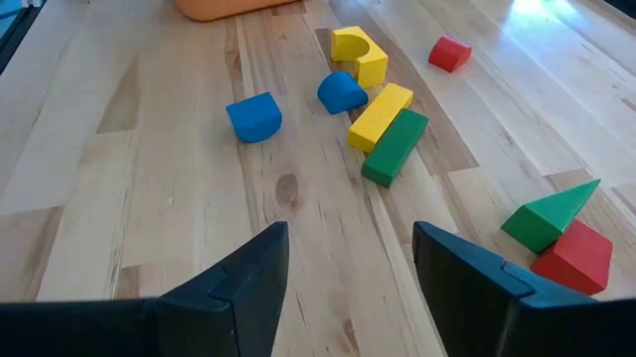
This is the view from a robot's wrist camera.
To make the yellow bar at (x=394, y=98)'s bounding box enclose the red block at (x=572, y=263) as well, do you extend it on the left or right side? Right.
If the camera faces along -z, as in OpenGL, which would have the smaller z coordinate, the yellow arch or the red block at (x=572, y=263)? The yellow arch.
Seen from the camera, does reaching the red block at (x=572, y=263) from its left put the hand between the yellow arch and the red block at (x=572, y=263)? Yes.
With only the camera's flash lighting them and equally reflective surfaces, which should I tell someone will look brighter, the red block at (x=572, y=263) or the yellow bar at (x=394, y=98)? The red block.
